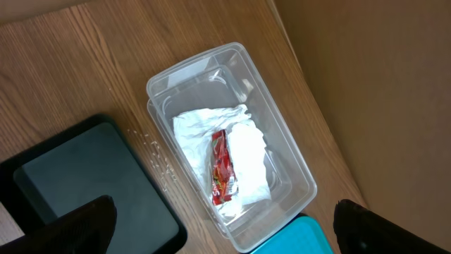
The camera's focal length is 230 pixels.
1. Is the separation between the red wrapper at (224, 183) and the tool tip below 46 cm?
Yes
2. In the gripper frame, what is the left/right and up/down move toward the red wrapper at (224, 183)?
Left 0.4 cm / down 19.9 cm
